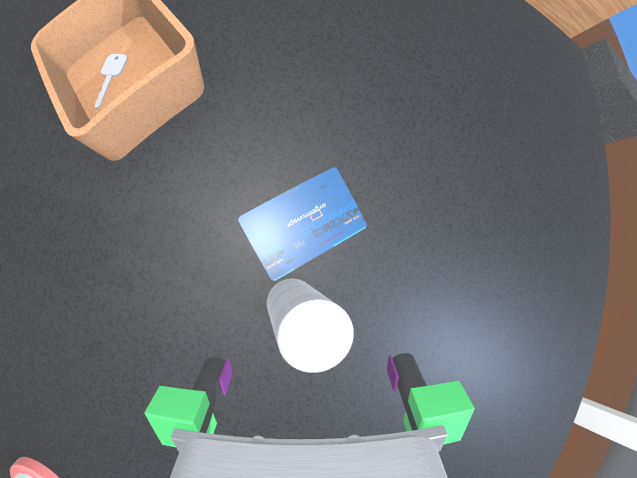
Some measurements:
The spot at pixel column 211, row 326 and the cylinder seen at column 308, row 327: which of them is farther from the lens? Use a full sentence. As for the spot at pixel column 211, row 326 and the cylinder seen at column 308, row 327, the farther away is the spot at pixel column 211, row 326.
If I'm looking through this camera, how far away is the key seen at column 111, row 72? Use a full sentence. By my estimate, the key seen at column 111, row 72 is 0.180 m from the camera.
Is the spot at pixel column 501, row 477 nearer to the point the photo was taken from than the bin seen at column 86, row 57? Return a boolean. False
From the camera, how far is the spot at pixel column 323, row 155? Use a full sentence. The z-distance from the camera to the spot at pixel column 323, row 155 is 0.227 m.
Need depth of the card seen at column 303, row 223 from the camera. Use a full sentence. In this image, the depth of the card seen at column 303, row 223 is roughly 0.222 m.
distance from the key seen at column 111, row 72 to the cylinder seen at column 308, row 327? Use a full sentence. The 3D distance between the key seen at column 111, row 72 and the cylinder seen at column 308, row 327 comes to 0.252 m.
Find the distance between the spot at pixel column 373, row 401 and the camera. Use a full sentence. The z-distance from the camera to the spot at pixel column 373, row 401 is 0.235 m.
